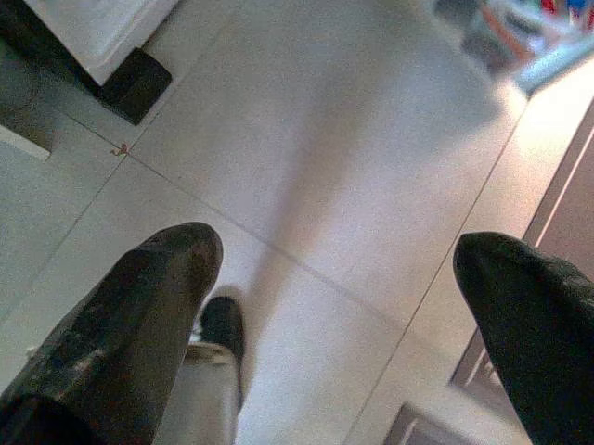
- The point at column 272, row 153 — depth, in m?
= 0.659
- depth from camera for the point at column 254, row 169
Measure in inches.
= 25.7
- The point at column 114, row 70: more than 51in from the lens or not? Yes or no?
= No.
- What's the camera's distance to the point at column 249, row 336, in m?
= 0.627
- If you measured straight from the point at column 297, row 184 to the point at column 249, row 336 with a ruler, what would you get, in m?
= 0.272
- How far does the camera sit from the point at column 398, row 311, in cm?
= 66.1
